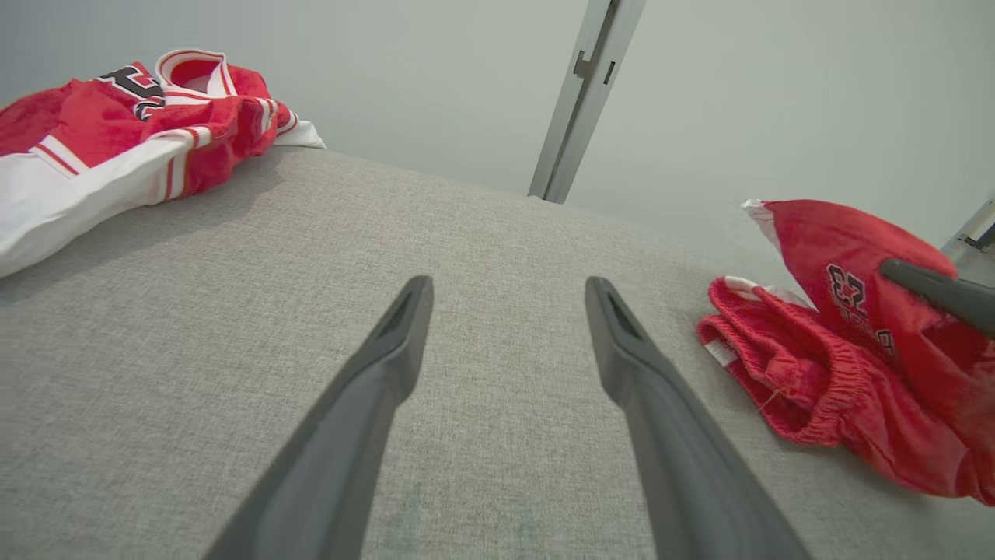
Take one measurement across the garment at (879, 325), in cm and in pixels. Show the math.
Actual size ≈ 12.9 cm
Edge pixels: (832, 445), (915, 237)
Size in the image = √((915 - 832)² + (445 - 237)²) = 224 px
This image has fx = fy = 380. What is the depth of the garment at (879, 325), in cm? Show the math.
Depth = focal length × actual size / size in the image = 380 × 12.9 / 224 = 21.9 cm
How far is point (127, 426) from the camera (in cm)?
14.6
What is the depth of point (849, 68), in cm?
61.7
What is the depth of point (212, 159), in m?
0.249
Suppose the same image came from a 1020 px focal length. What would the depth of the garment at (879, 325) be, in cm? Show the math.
Depth = focal length × actual size / size in the image = 1020 × 12.9 / 224 = 58.7 cm
